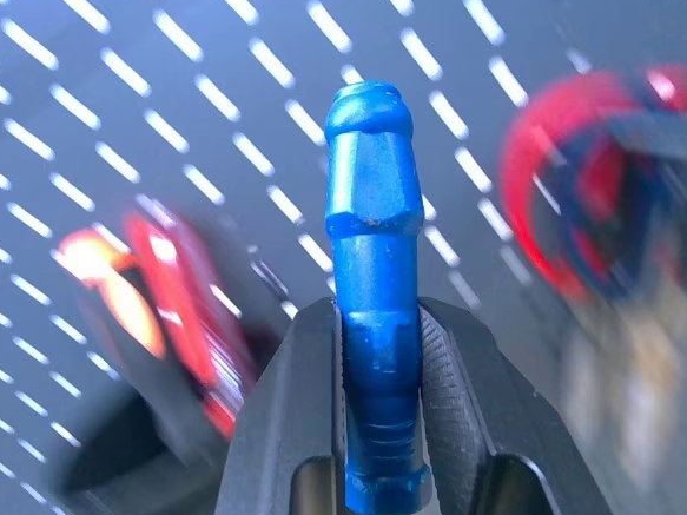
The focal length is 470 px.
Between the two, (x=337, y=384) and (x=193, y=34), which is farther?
(x=193, y=34)

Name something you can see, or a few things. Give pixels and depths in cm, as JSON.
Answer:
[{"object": "blue handle", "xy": [372, 281], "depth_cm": 8.8}]

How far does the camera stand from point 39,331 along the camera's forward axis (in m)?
0.196

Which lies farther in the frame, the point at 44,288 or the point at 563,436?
the point at 44,288

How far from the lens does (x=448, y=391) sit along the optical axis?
0.073m

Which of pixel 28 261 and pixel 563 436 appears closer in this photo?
pixel 563 436

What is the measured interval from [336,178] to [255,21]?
88mm

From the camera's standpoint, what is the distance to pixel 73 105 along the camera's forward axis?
0.530ft

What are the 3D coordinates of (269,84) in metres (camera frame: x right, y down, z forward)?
(-0.025, -0.058, 0.157)

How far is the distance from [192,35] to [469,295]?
0.136m

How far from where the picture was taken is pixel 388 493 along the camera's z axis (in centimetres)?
8.9

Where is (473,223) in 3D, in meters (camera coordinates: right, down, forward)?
(0.048, -0.013, 0.172)

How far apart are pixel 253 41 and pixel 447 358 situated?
0.124 metres

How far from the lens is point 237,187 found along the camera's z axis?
173 millimetres

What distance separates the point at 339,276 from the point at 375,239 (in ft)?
0.035

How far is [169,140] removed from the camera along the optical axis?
166 millimetres

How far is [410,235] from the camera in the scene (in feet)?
0.300

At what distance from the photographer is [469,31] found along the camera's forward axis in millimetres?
149
